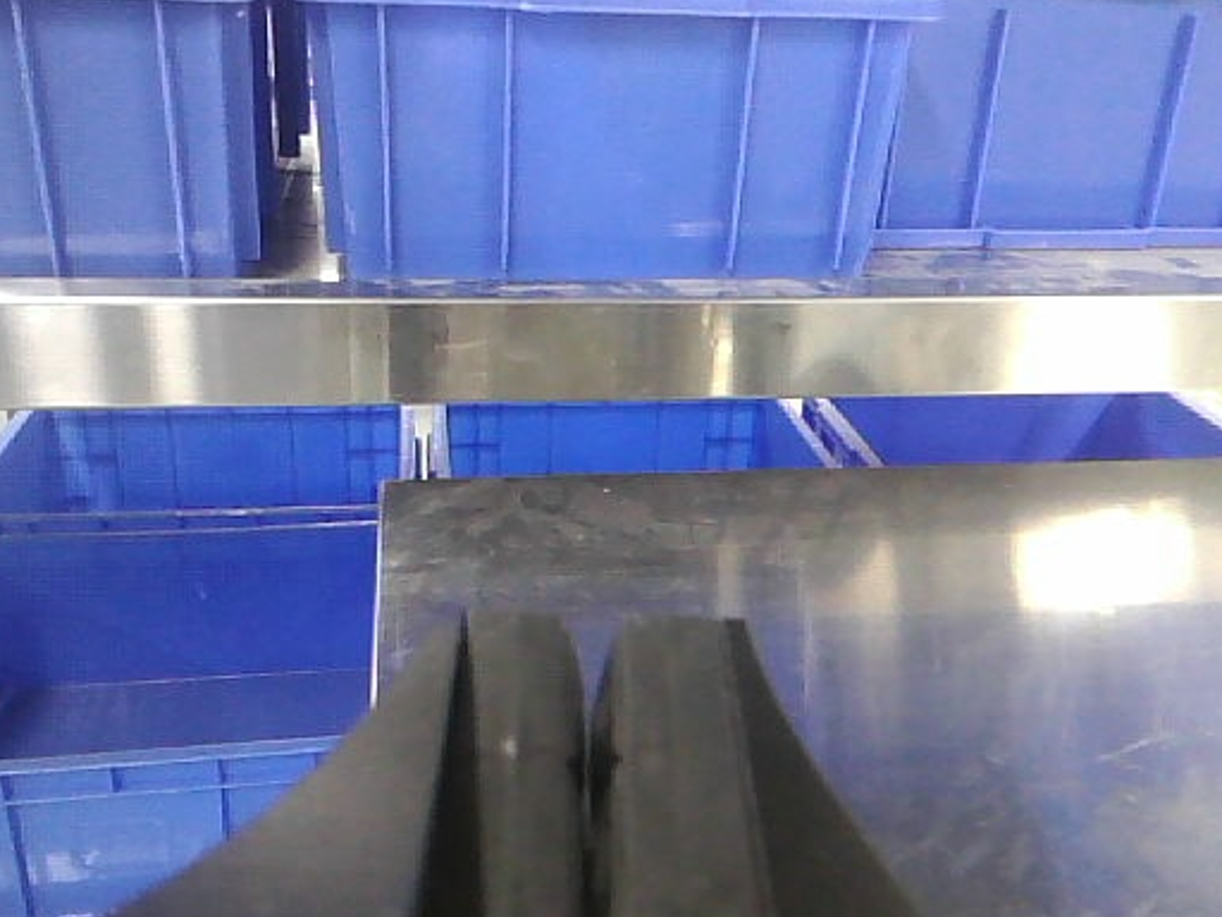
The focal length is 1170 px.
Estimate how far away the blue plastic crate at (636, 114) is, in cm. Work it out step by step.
Actual span ~ 32.1 cm
Endpoints: (318, 107), (893, 120)
Span in the image = sqrt((893 - 318)**2 + (120 - 107)**2) = 575 px
Distance = focal length * actual span / span in the image = 1170 * 32.1 / 575 = 65.3 cm
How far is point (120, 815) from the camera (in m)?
0.811
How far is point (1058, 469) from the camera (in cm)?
68.9
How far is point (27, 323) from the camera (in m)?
0.585
